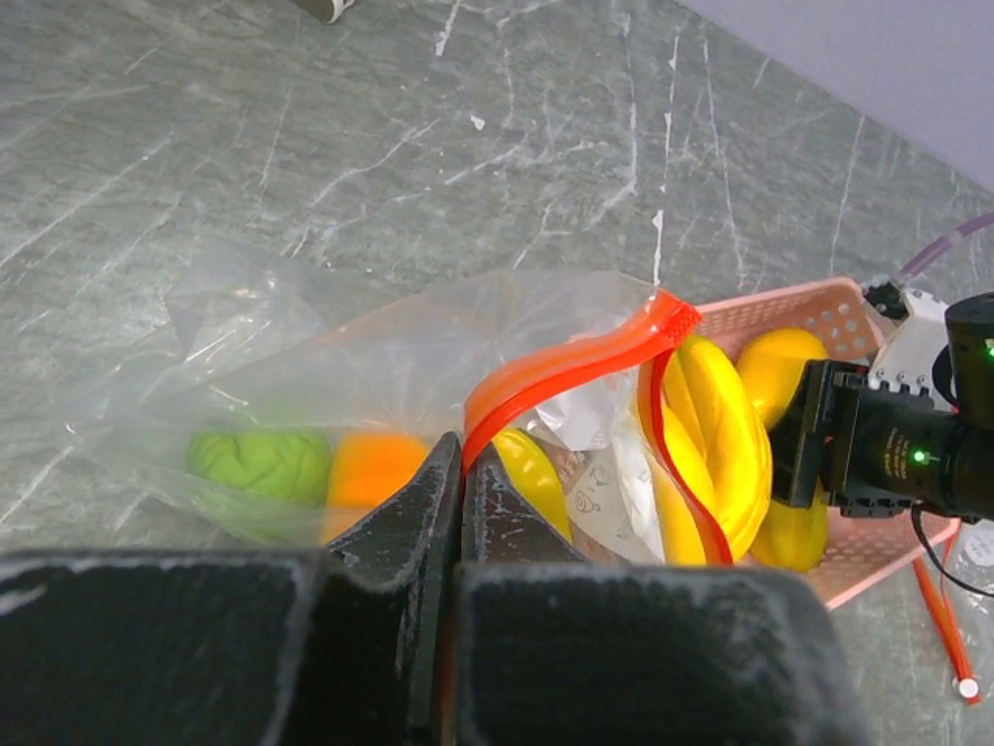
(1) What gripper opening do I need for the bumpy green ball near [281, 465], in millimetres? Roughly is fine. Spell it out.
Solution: thirty-five millimetres
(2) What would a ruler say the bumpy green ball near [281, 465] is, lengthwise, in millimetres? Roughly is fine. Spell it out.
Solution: seventy-seven millimetres
